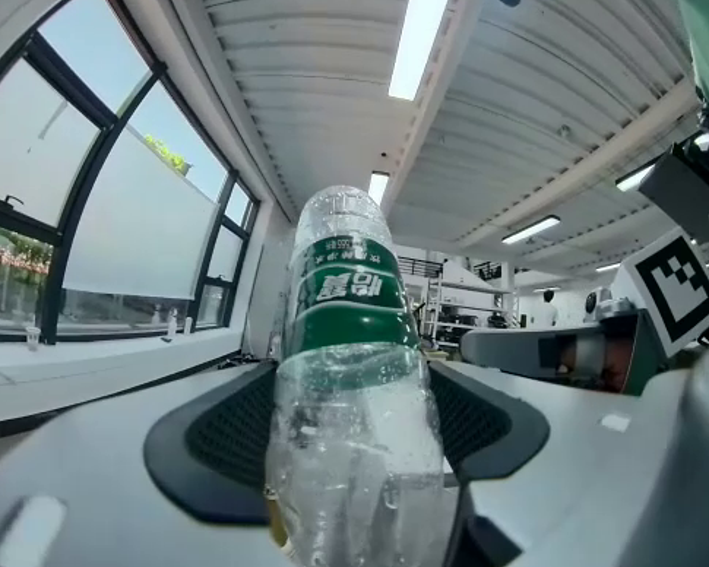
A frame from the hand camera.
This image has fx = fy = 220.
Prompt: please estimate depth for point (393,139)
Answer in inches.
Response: 80.6 inches

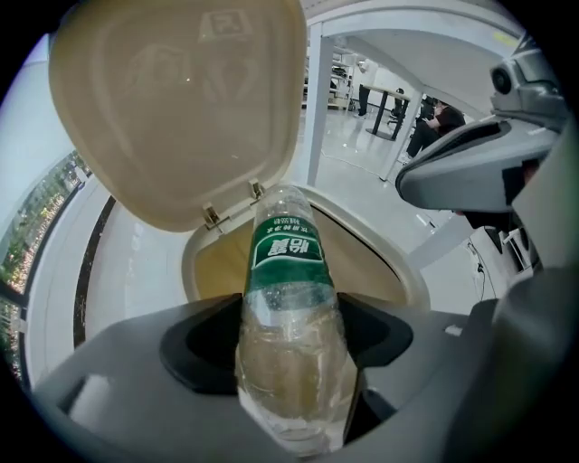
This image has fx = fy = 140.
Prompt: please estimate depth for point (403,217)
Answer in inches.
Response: 27.9 inches

